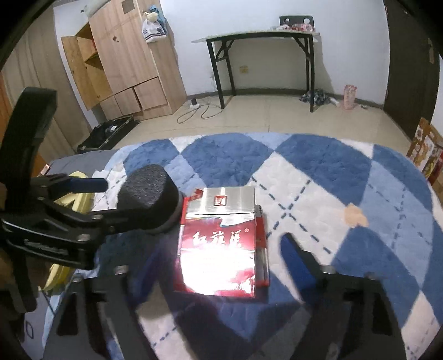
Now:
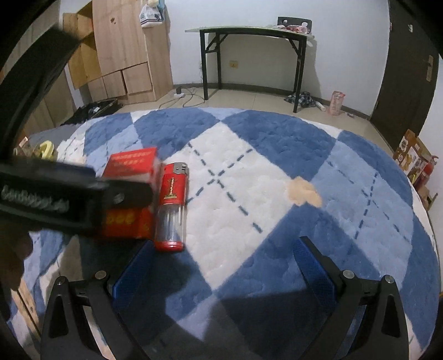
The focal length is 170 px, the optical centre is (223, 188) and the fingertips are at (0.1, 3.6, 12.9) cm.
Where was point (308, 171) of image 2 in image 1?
[356, 196]
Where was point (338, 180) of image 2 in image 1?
[378, 201]
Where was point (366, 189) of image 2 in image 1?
[398, 205]
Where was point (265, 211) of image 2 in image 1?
[331, 236]
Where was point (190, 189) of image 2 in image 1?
[267, 223]
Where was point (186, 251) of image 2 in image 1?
[276, 277]
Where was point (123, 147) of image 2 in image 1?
[181, 182]
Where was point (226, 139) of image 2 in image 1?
[285, 171]
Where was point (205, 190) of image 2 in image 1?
[281, 224]
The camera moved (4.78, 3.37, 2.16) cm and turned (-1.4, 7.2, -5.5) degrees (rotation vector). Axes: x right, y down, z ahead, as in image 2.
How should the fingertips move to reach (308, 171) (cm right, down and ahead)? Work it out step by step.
Match in image 1: (356, 196)
Lens distortion: too large to triangulate
Depth by eye ~ 14.1 cm
Right of the camera ~ 7.7 cm
Down from the camera ~ -1.6 cm
From the fingertips = (right, down, depth) - fingertips = (7.7, -1.6, 14.1) - (0.1, 3.6, 12.9) = (7.6, -5.2, 1.2) cm
Between the fingers? no
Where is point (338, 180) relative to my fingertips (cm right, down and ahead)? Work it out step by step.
Match in image 1: (378, 201)
Lens distortion: too large to triangulate
Depth by eye ~ 13.1 cm
Right of the camera ~ 10.6 cm
Down from the camera ~ -0.7 cm
From the fingertips = (right, down, depth) - fingertips = (10.6, -0.7, 13.1) - (0.1, 3.6, 12.9) = (10.5, -4.3, 0.2) cm
Between the fingers? no
